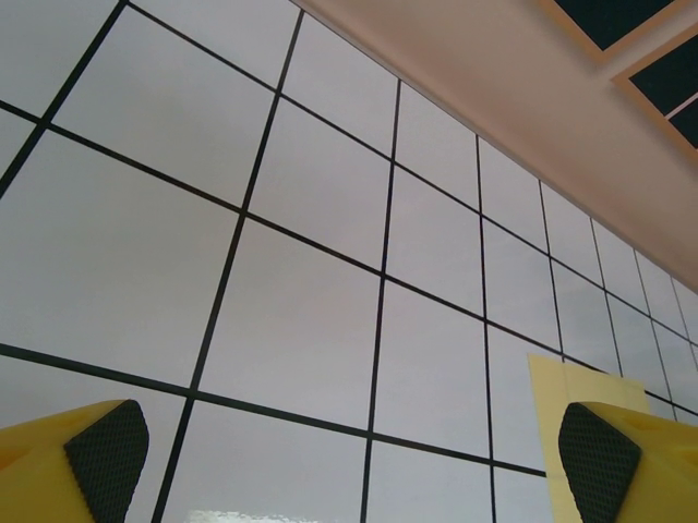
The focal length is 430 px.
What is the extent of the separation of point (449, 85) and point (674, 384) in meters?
0.418

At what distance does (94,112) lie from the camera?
0.213 meters

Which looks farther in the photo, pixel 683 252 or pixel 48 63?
pixel 683 252

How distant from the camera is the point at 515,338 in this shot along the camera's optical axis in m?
0.344

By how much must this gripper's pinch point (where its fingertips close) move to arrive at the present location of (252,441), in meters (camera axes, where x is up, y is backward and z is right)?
(-0.048, -0.106, -0.045)

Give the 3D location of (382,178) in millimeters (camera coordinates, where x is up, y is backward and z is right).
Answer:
(64, -320, 26)

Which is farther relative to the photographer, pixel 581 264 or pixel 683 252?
pixel 683 252

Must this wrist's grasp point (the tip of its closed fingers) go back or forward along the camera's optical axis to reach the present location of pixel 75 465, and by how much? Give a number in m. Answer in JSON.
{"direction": "back", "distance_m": 0.021}

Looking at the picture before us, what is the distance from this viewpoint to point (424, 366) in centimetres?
27.8

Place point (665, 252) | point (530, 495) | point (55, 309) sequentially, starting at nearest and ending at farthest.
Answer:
point (55, 309) → point (530, 495) → point (665, 252)

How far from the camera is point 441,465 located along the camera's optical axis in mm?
256

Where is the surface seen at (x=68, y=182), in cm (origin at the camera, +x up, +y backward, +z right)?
(3.7, -19.5, -12.7)

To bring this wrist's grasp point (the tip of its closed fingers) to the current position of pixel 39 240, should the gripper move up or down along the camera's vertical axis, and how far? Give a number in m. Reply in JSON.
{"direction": "up", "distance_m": 0.044}

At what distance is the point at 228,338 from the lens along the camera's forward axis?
0.211 m

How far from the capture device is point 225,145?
0.824ft

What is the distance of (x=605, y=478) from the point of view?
3.11 inches

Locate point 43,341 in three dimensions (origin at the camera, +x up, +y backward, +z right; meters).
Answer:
(-0.031, -0.168, -0.120)

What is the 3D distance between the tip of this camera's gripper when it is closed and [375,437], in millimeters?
158

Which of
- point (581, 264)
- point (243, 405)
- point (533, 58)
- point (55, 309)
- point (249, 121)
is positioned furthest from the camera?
point (581, 264)

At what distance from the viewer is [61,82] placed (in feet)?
0.686

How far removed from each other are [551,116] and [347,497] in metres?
0.410

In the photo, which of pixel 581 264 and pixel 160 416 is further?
pixel 581 264

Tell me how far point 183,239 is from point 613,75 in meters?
0.412

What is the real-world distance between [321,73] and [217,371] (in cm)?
23.2

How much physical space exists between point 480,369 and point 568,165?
11.94 inches

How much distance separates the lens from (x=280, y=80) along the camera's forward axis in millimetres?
297

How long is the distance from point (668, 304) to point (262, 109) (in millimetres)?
573
